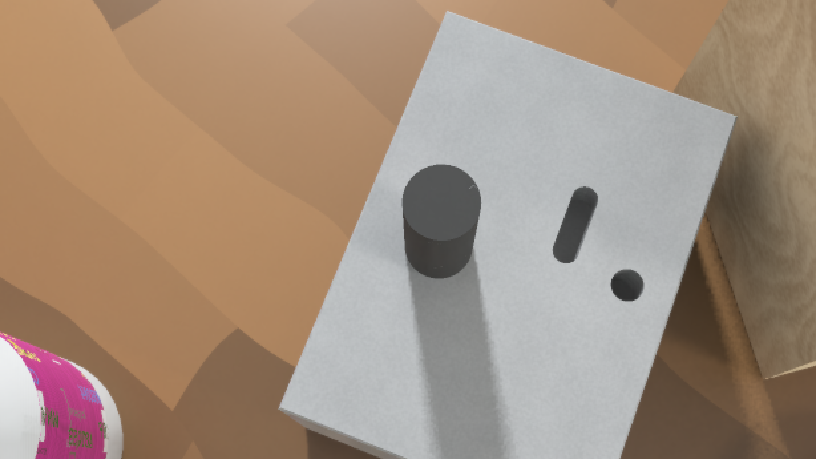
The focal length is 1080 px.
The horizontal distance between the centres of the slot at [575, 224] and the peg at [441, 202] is 3.3 cm.
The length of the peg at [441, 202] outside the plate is 3.7 cm.
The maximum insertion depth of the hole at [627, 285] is 1.3 cm.
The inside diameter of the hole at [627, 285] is 0.8 cm.
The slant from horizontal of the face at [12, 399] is 61°.
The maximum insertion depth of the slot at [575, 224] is 1.1 cm.
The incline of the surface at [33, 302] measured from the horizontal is 0°.
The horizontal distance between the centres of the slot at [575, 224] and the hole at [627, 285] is 1.9 cm.
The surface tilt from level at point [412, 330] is 0°.
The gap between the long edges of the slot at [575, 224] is 0.6 cm.
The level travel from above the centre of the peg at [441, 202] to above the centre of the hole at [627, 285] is 4.5 cm.
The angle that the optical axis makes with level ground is 76°.
